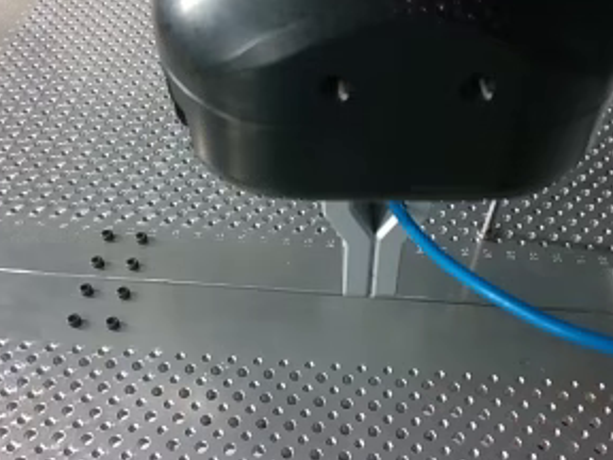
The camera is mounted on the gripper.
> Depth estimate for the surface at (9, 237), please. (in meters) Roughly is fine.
Around 0.58m.
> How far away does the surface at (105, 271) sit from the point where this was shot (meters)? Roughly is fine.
Around 0.55m.
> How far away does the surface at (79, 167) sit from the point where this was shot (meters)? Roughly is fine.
Around 0.64m.
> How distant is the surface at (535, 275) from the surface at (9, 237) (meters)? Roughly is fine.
Around 0.46m.
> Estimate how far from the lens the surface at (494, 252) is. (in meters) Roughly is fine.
Around 0.57m.
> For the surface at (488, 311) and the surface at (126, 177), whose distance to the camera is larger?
The surface at (126, 177).
